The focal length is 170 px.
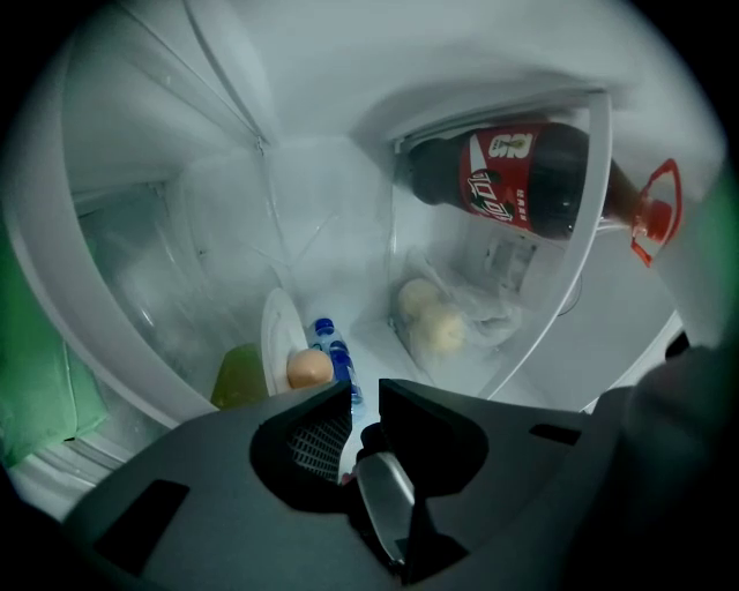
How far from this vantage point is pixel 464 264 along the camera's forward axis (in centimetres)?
39.7

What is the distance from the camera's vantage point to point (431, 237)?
0.349 meters

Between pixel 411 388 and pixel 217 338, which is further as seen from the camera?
pixel 217 338

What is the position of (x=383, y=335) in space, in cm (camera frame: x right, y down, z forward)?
(3.8, 9.8, 41.3)

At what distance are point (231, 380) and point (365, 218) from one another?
1.159 feet

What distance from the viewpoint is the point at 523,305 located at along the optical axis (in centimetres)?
27.5

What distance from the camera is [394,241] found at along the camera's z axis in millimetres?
329

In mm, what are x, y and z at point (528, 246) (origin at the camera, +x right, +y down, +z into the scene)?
(287, -87, 242)

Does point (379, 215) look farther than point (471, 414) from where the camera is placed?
Yes

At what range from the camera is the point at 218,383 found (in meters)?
0.214

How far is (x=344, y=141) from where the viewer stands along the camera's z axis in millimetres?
205

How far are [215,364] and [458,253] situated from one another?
613 mm

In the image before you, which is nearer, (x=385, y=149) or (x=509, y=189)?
(x=509, y=189)

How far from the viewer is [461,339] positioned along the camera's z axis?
26.4 cm

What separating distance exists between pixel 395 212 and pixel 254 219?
23.5 centimetres

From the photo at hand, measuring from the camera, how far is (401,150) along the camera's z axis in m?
0.218

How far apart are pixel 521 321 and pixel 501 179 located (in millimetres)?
308

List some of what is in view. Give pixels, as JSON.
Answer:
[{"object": "white plate", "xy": [275, 336]}, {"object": "tan egg", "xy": [308, 368]}, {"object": "blue-capped water bottle", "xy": [336, 352]}]
